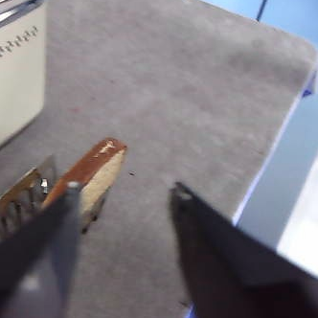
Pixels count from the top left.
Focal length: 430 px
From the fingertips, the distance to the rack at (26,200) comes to 36.6cm.
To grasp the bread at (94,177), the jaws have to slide left.
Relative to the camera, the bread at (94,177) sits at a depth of 33.5cm.
